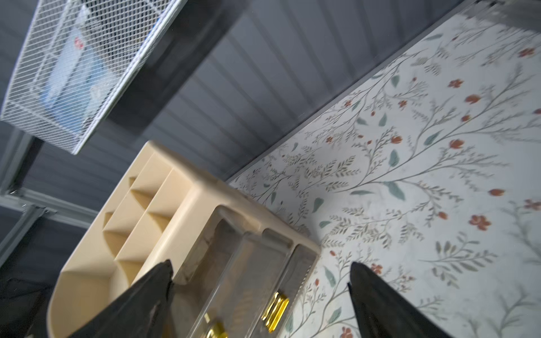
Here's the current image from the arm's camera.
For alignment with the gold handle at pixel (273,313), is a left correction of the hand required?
Nope
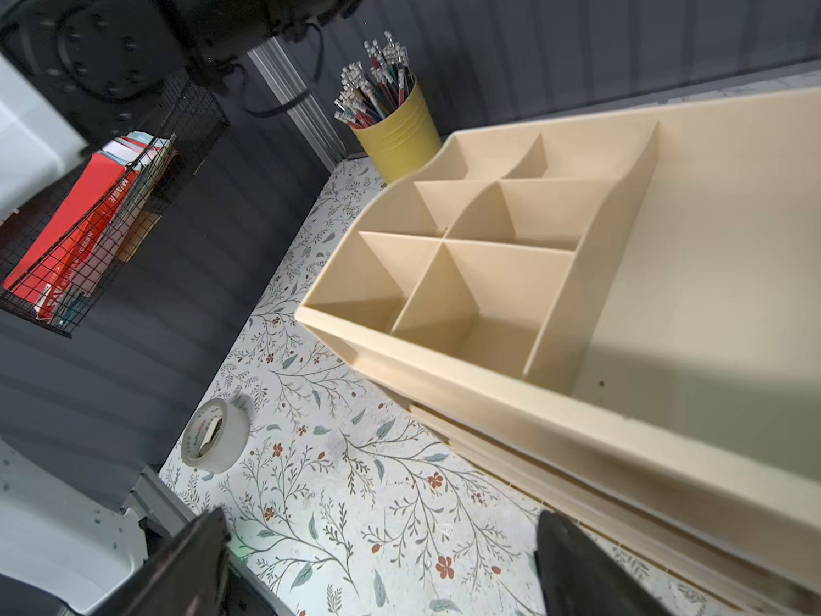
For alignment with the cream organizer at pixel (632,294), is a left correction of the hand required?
Nope
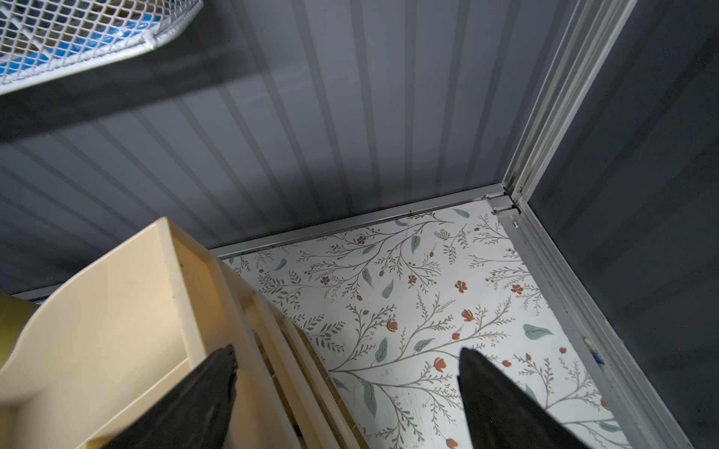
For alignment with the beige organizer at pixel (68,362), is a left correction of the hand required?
Yep
